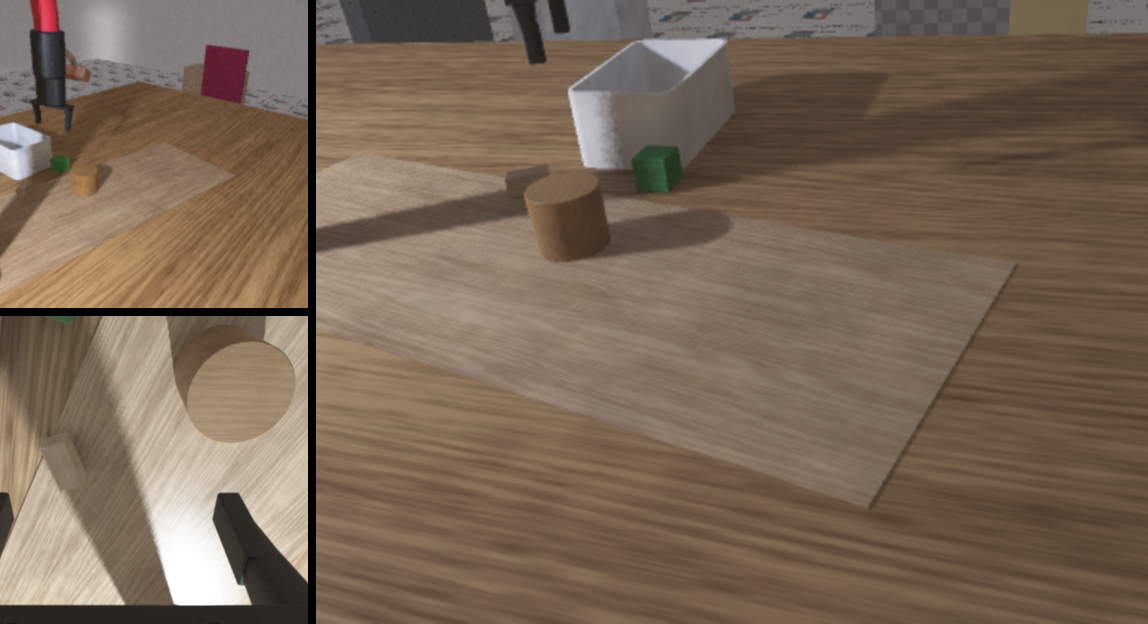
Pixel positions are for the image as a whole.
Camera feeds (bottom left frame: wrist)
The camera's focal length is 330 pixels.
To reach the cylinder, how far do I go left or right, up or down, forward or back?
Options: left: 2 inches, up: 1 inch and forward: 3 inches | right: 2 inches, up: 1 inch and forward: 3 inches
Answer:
right: 2 inches, up: 1 inch and forward: 3 inches
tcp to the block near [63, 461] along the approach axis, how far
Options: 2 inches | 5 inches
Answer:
5 inches
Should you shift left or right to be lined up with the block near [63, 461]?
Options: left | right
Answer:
left
